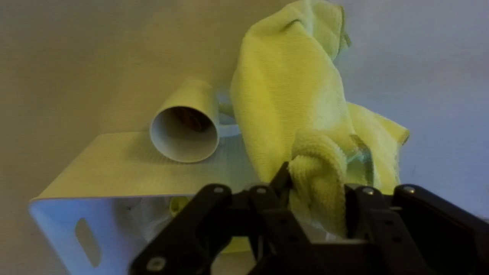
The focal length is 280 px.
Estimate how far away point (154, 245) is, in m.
0.09
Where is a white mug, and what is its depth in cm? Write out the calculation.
Pixel: (187, 145)
Edge pixels: (166, 99), (215, 149)
Span in pixels = √((215 - 166)² + (149 - 99)²) = 70 px
Real span ≈ 8.6 cm
Distance from the camera = focal length × real span / span in pixels = 280 × 8.6 / 70 = 34.4 cm
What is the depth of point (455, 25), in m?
0.36
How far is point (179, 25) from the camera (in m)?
0.36
